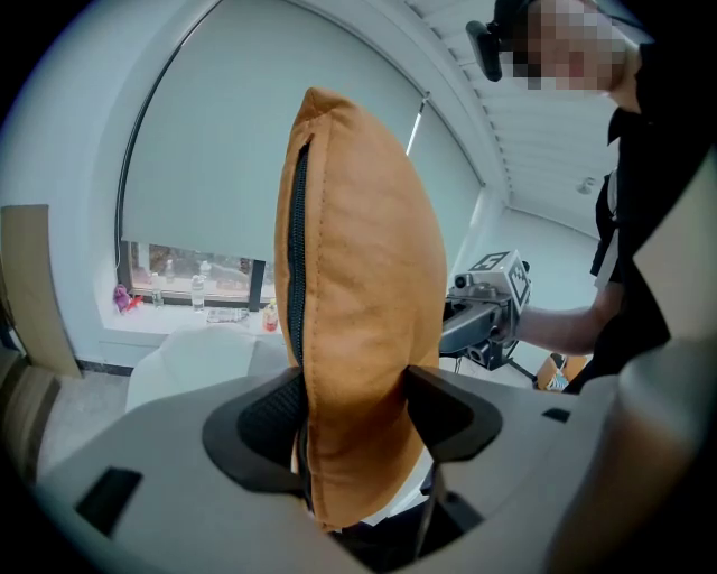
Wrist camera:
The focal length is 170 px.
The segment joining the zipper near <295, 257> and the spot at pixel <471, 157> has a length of 2.744 m.
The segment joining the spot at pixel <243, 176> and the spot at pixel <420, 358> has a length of 1.121 m.
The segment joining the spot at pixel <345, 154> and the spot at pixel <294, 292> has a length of 0.066 m.
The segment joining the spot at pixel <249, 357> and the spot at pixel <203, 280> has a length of 0.554 m.
